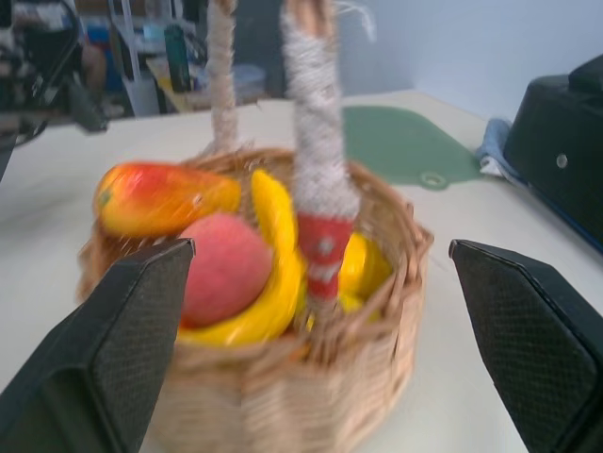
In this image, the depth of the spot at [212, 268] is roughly 19.8 cm.
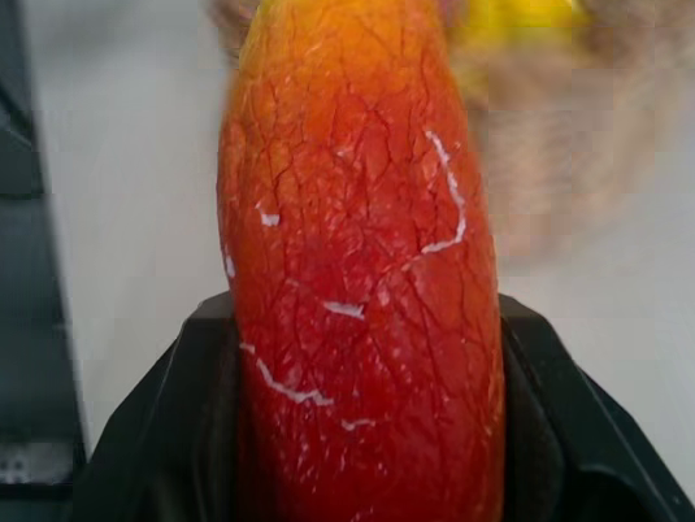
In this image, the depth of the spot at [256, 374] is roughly 6.3 cm.
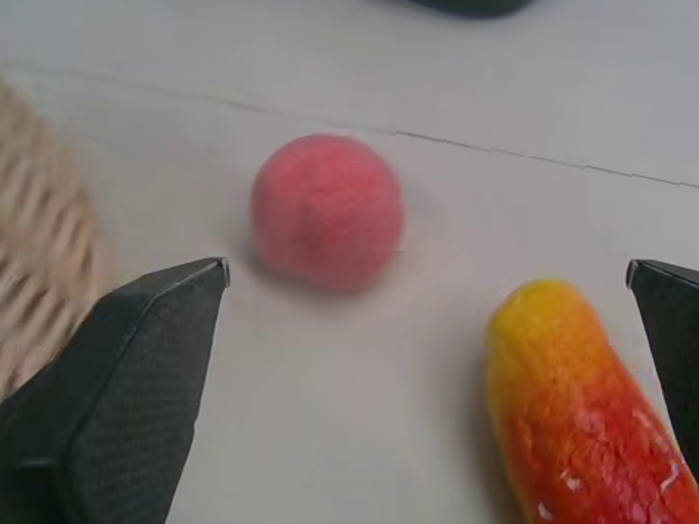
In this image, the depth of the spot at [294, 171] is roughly 19.7 cm.
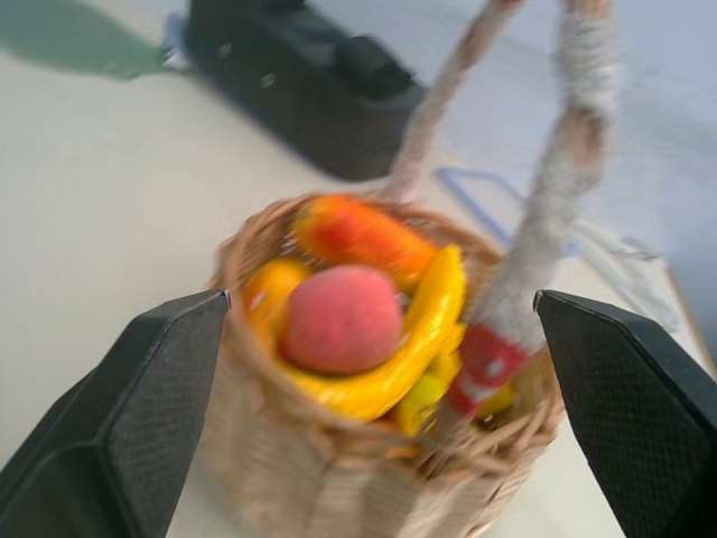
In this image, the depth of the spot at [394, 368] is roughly 21.9 cm.
